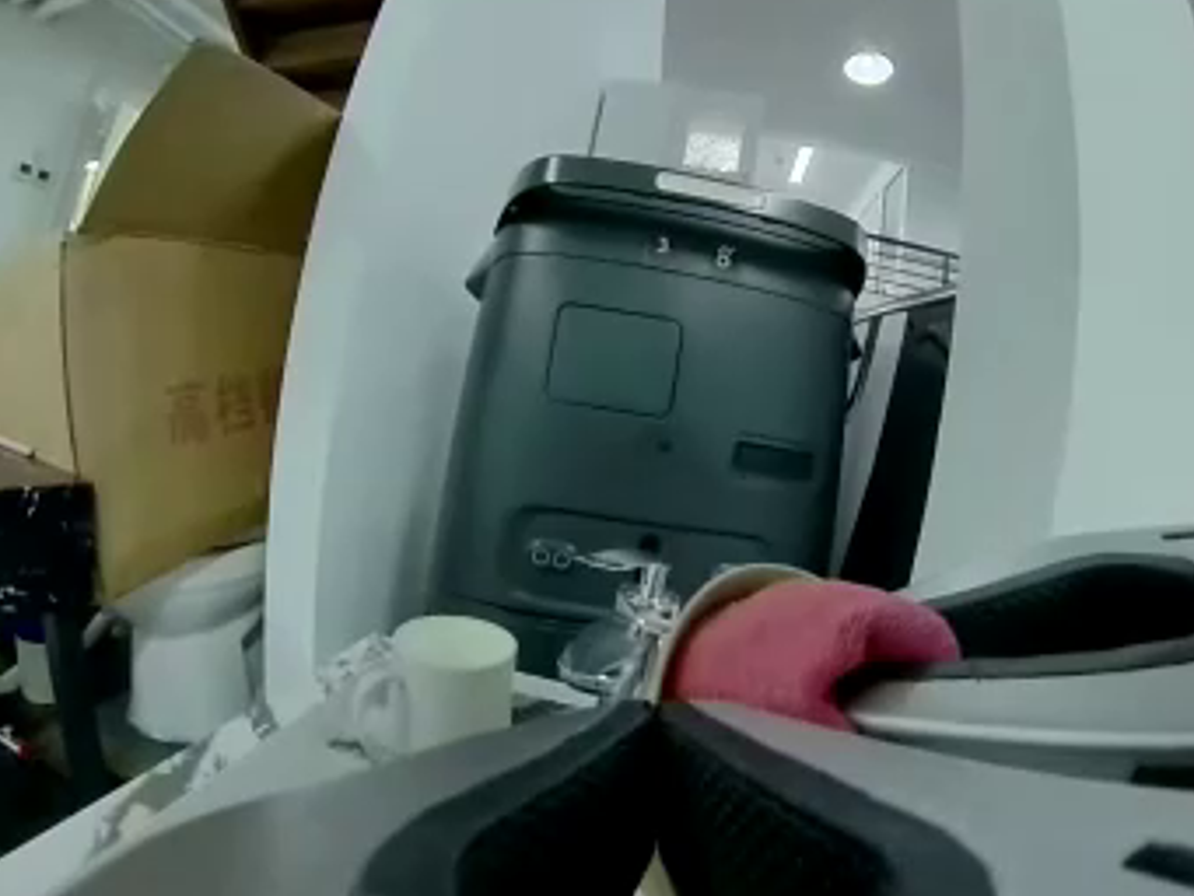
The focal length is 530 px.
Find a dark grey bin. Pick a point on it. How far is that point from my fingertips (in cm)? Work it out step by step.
Where the fingertips would meet: pixel (676, 691), depth ≈ 11.0 cm
Dark grey bin: pixel (656, 397), depth ≈ 64.5 cm
Ahead = object depth − fingertip depth = 64.5 − 11.0 = 53.5 cm
Right of the fingertips ≈ 1.2 cm
Down from the fingertips ≈ -11.8 cm
Distance = √(ahead² + right² + down²) = √(53.5² + 1.2² + (-11.8)²) = 54.8 cm
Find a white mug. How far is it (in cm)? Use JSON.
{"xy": [449, 684], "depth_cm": 30.5}
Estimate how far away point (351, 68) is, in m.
1.715
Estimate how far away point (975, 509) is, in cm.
49.5
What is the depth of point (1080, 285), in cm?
36.0
